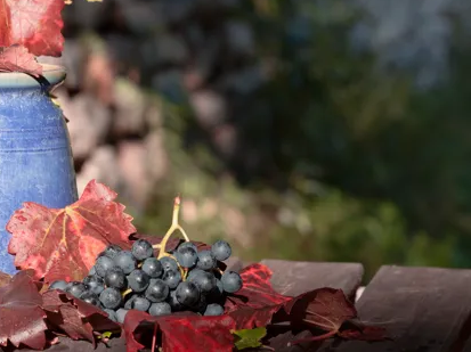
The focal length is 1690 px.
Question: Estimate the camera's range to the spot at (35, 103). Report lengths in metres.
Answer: 1.32 m

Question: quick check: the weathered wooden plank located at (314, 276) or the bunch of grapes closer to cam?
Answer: the bunch of grapes

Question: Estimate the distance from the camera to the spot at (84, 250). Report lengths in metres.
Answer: 1.27 m

